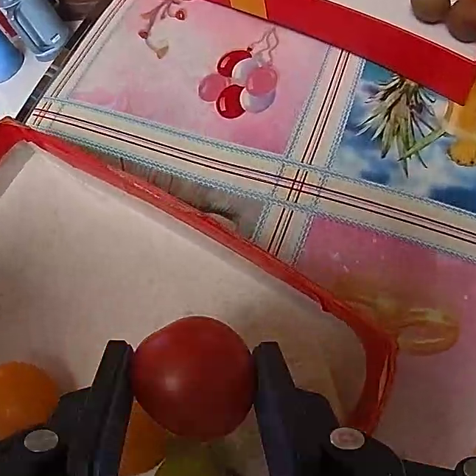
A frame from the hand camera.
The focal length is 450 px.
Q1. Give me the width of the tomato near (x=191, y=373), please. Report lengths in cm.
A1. about 3.2 cm

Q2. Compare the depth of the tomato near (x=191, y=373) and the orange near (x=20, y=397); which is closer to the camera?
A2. the tomato

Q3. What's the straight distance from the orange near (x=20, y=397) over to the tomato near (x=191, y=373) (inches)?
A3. about 3.2 in

